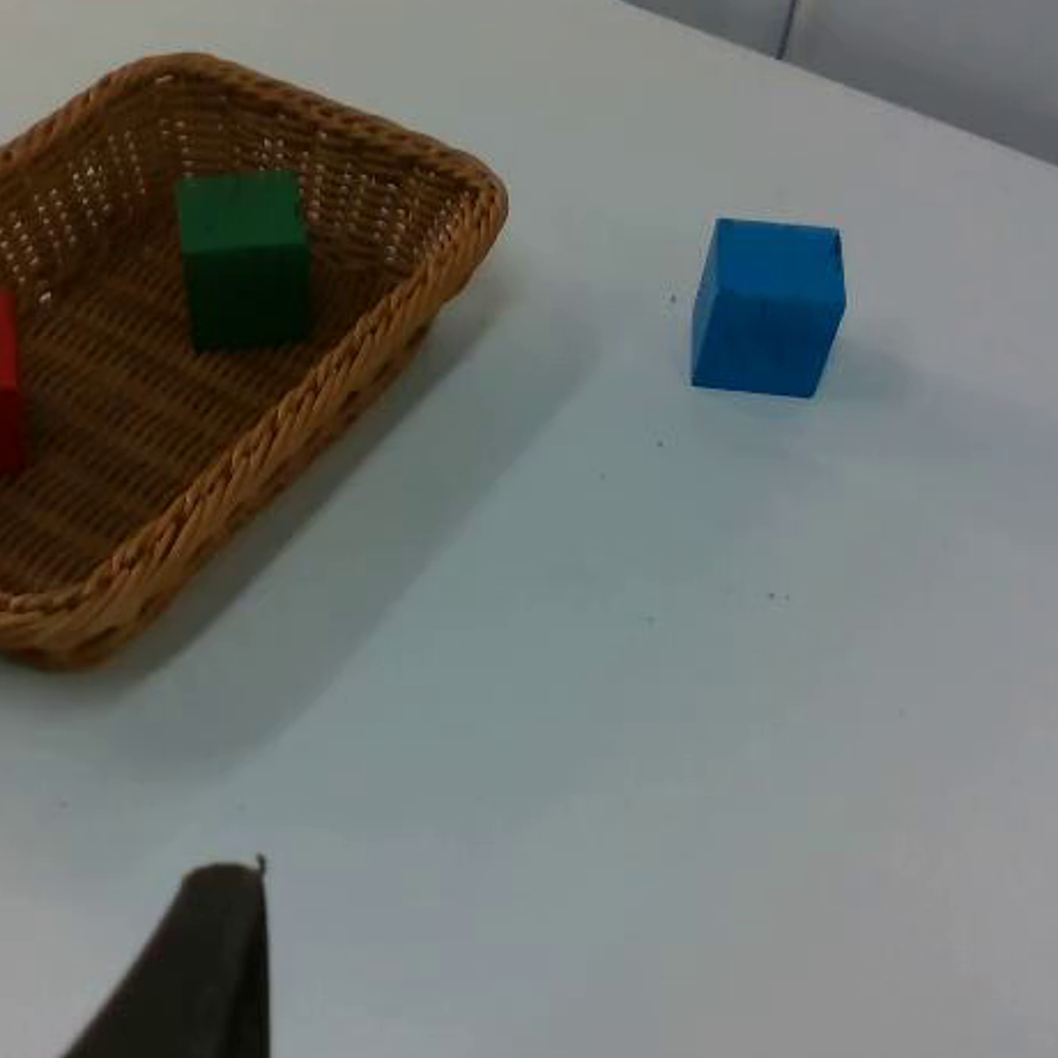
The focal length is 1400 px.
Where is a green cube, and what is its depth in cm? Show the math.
Location: (244, 238)
Edge pixels: (237, 176), (255, 345)
Size in pixels = √((255 − 237)² + (345 − 176)²) = 170 px
Actual size ≈ 6.7 cm
Distance from the camera = focal length × actual size ÷ size in pixels = 1400 × 6.7 ÷ 170 = 55.2 cm
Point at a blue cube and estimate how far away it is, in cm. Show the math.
Location: (771, 297)
Edge pixels: (761, 392), (778, 225)
Size in pixels = √((778 − 761)² + (392 − 225)²) = 168 px
Actual size ≈ 6.6 cm
Distance from the camera = focal length × actual size ÷ size in pixels = 1400 × 6.6 ÷ 168 = 55.0 cm
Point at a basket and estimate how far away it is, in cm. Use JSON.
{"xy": [162, 440], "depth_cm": 54.7}
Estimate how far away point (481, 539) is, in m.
0.525
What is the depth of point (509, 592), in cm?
50.8
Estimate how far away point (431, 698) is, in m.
0.477
